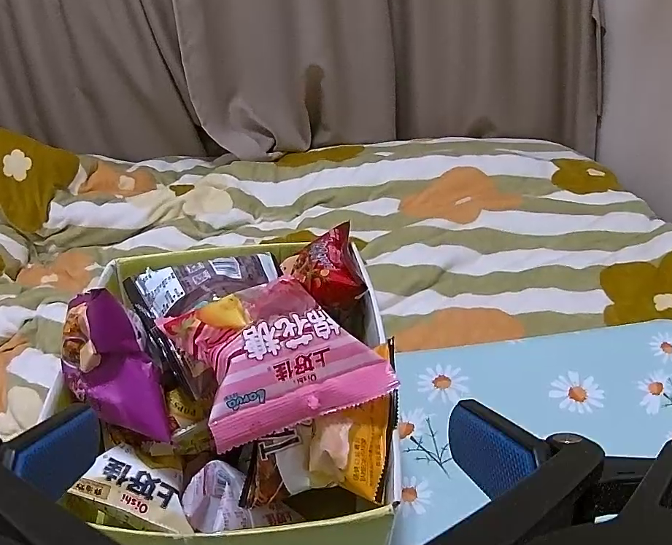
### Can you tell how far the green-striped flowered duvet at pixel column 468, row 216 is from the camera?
Approximately 1133 mm.

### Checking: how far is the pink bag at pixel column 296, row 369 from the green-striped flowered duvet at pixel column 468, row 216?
Best guess: 897 mm.

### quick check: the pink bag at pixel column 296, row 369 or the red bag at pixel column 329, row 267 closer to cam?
The pink bag is closer.

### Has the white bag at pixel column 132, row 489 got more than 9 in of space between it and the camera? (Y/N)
Y

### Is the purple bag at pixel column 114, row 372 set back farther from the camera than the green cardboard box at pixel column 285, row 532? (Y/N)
Y

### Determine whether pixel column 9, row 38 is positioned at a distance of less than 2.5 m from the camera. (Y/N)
Y

